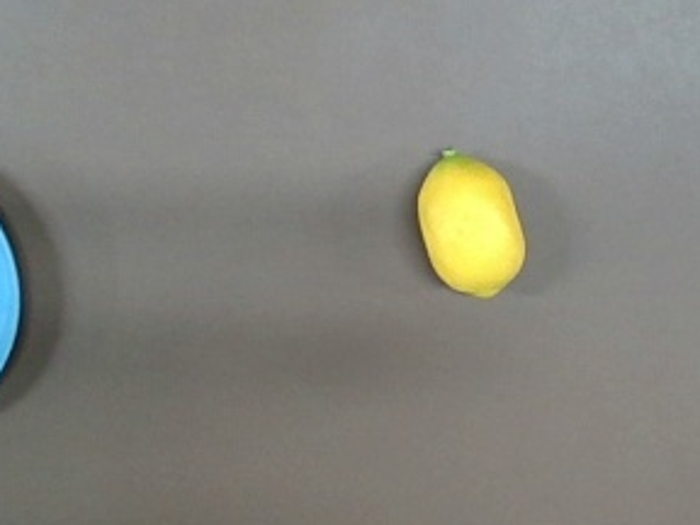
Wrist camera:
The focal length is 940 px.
<question>Estimate depth: pixel <382, 190>. (in cm)</question>
<answer>Pixel <382, 190> sits about 60.9 centimeters away.</answer>
<question>If you stretched a string from pixel <295, 241> straight to pixel <205, 523>, how long would it be, in cm?</question>
<answer>About 20.7 centimeters, straight-line.</answer>
<question>How far does the camera sit from pixel <224, 407>, in cm?</question>
<answer>Looks like 65.2 centimeters.</answer>
<question>From the camera, how far is pixel <336, 348>, in cm?</question>
<answer>Approximately 63.3 centimeters.</answer>
<question>How far is pixel <382, 190> away from pixel <655, 356>, in cm?</question>
<answer>approx 20.9 centimeters</answer>
<question>Give me the direct distance from pixel <336, 348> to pixel <224, 407>. (in cm)</question>
<answer>It's about 8.6 centimeters.</answer>
